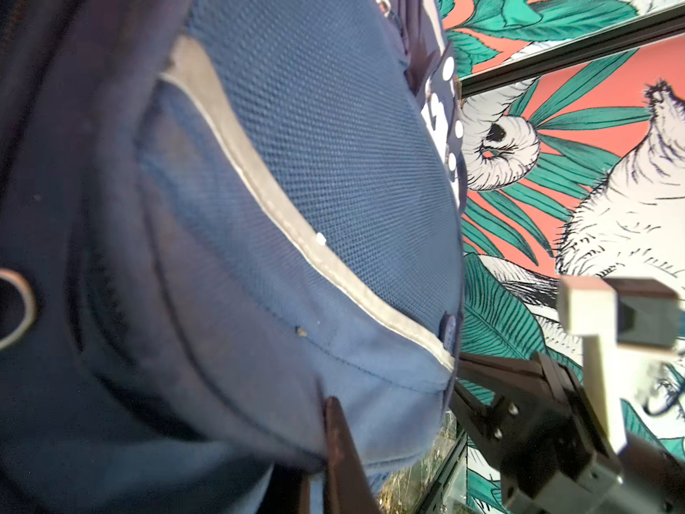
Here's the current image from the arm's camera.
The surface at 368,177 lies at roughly 0.11 m from the camera.
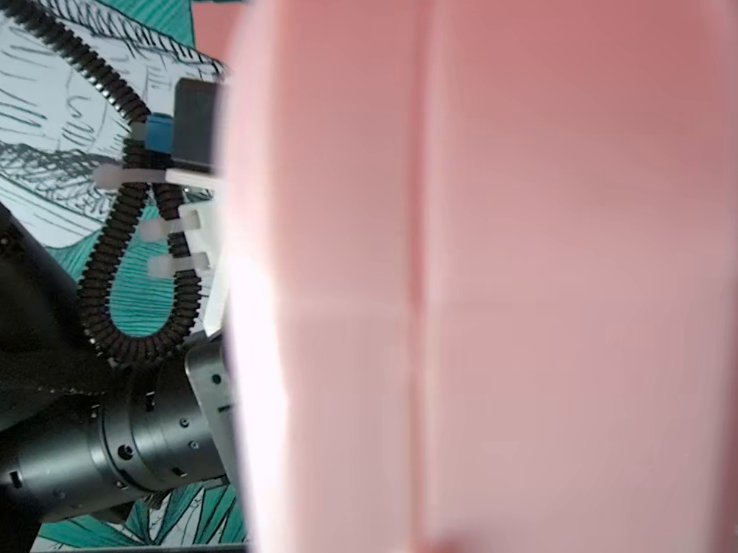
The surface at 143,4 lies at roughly 0.49 m from the camera.
